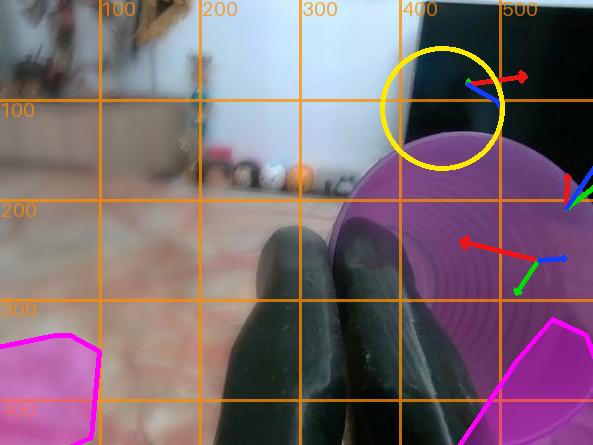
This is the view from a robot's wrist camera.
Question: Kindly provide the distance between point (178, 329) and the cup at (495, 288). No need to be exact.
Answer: 368 millimeters

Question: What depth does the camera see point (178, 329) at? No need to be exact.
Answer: 440 millimeters

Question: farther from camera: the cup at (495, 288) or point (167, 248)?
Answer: point (167, 248)

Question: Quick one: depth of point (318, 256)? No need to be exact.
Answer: 82 millimeters

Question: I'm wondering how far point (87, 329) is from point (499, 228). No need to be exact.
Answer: 420 millimeters

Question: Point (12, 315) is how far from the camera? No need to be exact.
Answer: 446 millimeters

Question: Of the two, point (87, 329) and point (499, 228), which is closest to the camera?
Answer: point (499, 228)

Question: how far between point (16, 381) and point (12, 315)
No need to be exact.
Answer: 119 millimeters

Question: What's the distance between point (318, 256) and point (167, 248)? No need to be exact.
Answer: 595 millimeters

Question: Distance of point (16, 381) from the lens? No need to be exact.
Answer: 354 millimeters

